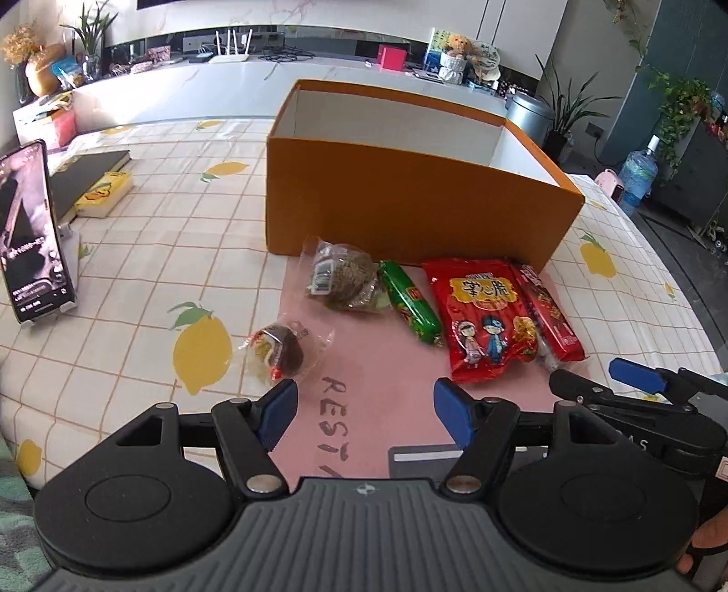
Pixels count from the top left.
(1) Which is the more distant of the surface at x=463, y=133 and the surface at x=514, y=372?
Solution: surface at x=463, y=133
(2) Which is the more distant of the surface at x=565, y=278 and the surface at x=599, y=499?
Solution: surface at x=565, y=278
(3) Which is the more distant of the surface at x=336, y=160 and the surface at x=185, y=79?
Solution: surface at x=185, y=79
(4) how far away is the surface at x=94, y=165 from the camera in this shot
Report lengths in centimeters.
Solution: 33.3
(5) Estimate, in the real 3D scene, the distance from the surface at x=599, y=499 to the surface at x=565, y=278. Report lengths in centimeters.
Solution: 37.1
